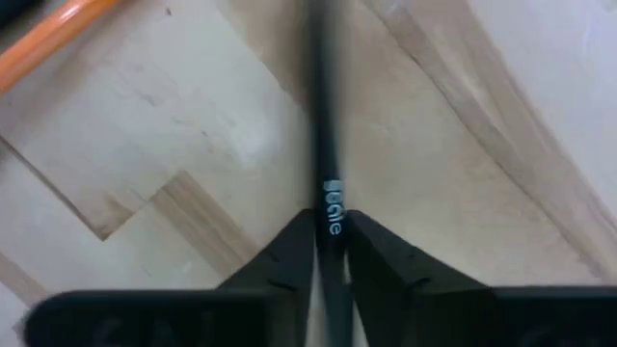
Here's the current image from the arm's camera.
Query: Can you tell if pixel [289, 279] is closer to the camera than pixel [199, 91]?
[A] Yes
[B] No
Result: A
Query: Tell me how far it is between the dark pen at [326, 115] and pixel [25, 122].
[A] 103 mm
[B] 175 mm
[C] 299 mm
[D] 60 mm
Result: A
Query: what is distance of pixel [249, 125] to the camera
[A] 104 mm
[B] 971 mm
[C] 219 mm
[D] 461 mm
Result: A
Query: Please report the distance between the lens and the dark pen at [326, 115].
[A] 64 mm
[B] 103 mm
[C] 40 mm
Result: B
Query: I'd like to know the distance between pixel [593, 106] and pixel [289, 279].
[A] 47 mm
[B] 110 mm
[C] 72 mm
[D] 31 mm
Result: B
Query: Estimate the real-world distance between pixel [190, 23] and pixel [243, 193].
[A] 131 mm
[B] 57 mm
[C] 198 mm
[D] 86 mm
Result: B
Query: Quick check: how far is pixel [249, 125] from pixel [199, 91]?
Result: 20 mm
